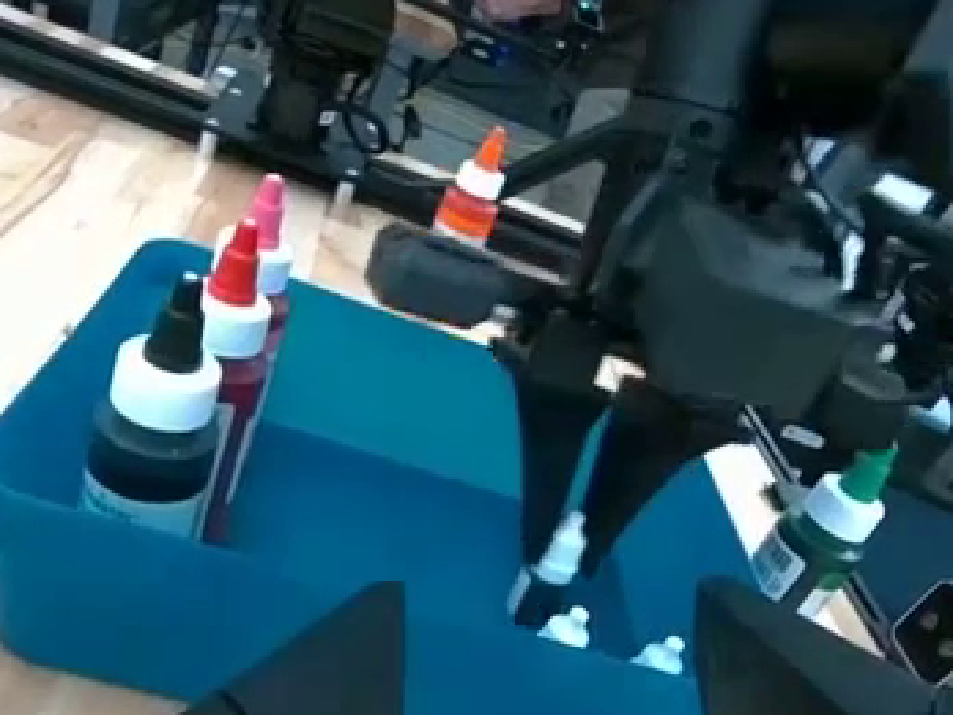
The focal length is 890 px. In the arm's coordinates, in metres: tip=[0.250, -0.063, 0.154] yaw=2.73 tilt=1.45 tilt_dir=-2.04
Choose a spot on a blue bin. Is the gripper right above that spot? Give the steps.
Blue bin: pixel (376, 499)
Going straight down, the gripper lands: below the image
Error right in the image ≈ -0.002 m
Error up in the image ≈ 0.259 m
Image right, in the arm's axes = (cos(yaw), sin(yaw)) = (cos(2.73), sin(2.73)) = (-0.916, 0.400)
Image up, in the arm's axes = (-sin(yaw), cos(yaw)) = (-0.400, -0.916)
Move = error right × image right + error up × image up = -0.002 × (-0.916, 0.400) + 0.259 × (-0.400, -0.916) = (-0.102, -0.238) m
Goal = tip + move = (0.250, -0.063) + (-0.102, -0.238) = (0.148, -0.301) m
Distance to move = √((-0.102)² + (-0.238)²) = 0.259 m
Lined up (within 0.02 m)? 0.259 ≥ 0.02, so no
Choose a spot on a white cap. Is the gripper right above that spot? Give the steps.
White cap: pixel (162, 401)
Going straight down, the gripper lands: below the image
Error right in the image ≈ -0.077 m
Error up in the image ≈ 0.126 m
Image right, in the arm's axes = (cos(yaw), sin(yaw)) = (cos(2.73), sin(2.73)) = (-0.916, 0.400)
Image up, in the arm's axes = (-sin(yaw), cos(yaw)) = (-0.400, -0.916)
Move = error right × image right + error up × image up = -0.077 × (-0.916, 0.400) + 0.126 × (-0.400, -0.916) = (0.020, -0.146) m
Goal = tip + move = (0.250, -0.063) + (0.020, -0.146) = (0.270, -0.209) m
Distance to move = √(0.020² + (-0.146)²) = 0.147 m
Lined up (within 0.02 m)? 0.147 ≥ 0.02, so no
